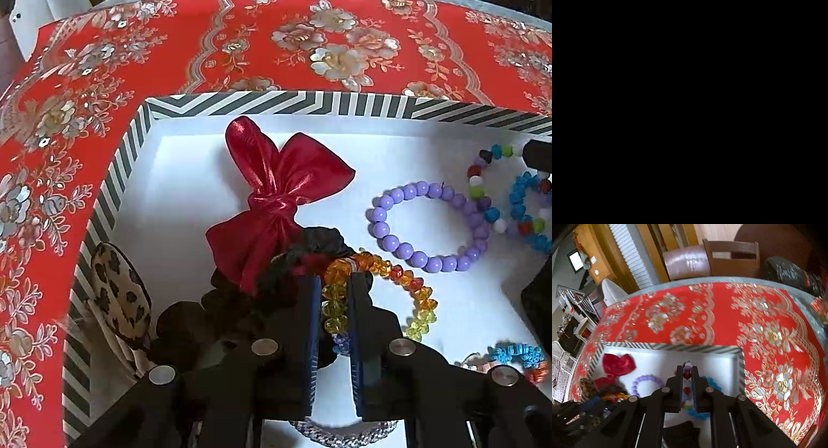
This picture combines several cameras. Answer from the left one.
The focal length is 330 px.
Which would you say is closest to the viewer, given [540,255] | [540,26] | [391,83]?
[540,255]

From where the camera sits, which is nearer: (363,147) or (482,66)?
(363,147)

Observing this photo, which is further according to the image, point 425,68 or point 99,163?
point 425,68

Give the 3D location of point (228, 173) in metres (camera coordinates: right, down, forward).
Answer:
(-0.031, -0.032, 0.211)

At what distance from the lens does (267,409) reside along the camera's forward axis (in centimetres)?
7.3

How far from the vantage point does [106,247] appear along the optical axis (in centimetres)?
12.8

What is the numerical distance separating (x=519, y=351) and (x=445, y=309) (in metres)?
0.051

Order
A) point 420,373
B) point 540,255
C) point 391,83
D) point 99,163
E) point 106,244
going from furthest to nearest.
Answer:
point 391,83
point 99,163
point 540,255
point 106,244
point 420,373

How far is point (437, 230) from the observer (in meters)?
0.183

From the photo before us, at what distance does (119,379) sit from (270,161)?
5.61 inches

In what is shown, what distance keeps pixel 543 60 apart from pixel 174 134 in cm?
44.7

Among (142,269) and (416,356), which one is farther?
(142,269)

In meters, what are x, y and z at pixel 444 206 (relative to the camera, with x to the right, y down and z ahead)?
(0.105, -0.010, 0.190)

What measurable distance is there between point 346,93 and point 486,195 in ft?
0.382

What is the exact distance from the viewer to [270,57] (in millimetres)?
282

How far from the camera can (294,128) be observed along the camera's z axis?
218 millimetres

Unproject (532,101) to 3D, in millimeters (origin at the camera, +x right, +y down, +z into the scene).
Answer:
(257, -123, 245)

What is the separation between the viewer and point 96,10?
35.4 cm

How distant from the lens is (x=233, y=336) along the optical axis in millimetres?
139

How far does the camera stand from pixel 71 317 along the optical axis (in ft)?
0.439

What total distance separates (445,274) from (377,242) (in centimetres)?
4.4

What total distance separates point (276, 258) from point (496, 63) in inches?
13.26

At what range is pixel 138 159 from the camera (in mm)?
200
